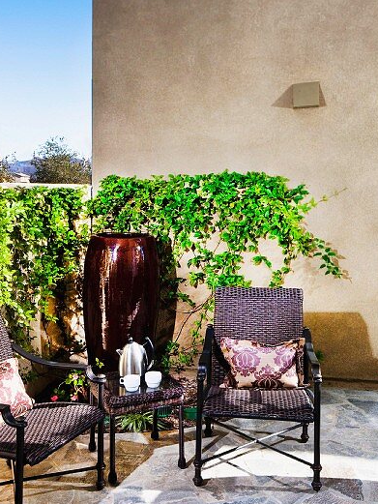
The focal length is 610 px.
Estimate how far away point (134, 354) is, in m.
3.910
